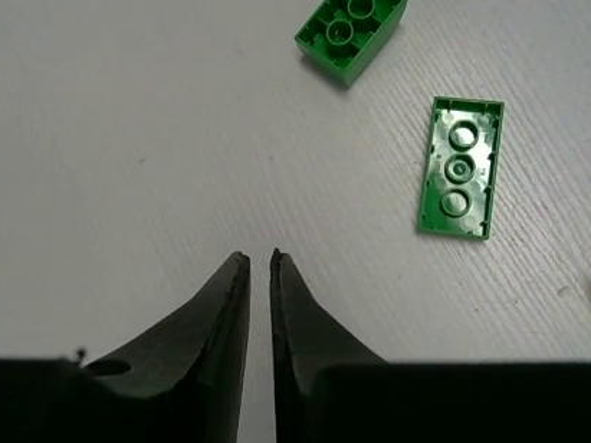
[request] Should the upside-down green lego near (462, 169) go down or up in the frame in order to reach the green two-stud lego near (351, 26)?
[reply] up
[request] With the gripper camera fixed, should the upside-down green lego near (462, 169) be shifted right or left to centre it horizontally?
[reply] left
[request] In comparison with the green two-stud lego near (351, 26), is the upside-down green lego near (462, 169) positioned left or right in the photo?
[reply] right
